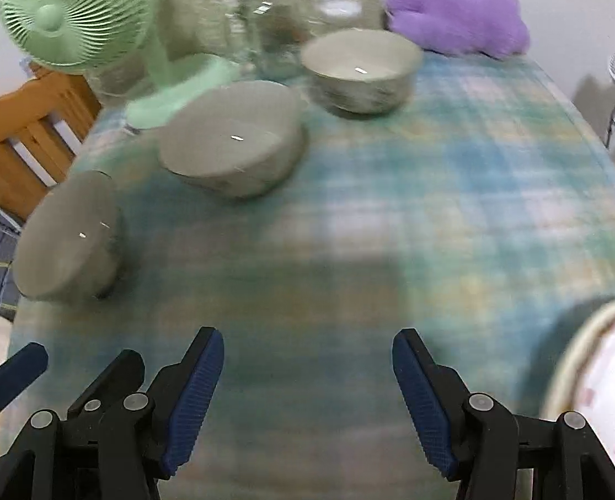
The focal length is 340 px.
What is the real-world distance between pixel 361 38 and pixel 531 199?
25.0 cm

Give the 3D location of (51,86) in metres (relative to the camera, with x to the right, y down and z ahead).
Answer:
(-0.463, -0.294, 0.430)

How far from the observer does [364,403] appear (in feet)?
0.66

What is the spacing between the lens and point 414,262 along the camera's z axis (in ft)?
0.81

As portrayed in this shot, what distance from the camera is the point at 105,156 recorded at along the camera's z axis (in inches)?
15.13

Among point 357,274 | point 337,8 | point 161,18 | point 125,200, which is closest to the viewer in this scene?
point 357,274

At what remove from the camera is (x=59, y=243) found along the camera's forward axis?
0.857 feet

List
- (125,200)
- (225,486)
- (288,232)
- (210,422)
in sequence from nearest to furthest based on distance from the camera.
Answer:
1. (225,486)
2. (210,422)
3. (288,232)
4. (125,200)

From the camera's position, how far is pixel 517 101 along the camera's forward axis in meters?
0.33

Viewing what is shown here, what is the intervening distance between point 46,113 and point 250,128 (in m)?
0.52

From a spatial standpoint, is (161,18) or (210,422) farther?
(161,18)

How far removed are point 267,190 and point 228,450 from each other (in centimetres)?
21.9

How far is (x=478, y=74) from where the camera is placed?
0.37 meters

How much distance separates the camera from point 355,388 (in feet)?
0.68

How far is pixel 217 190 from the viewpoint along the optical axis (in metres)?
0.25

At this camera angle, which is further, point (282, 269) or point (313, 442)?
point (282, 269)

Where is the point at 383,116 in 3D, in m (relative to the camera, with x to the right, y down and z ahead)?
(0.081, -0.143, 0.339)

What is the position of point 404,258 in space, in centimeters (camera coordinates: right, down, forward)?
(7.3, 0.7, 25.1)

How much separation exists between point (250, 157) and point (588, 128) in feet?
1.36

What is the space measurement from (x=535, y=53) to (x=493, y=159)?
412 millimetres

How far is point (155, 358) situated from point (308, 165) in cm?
21.6

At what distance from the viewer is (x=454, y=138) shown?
0.31 meters

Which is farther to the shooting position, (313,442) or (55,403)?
(55,403)
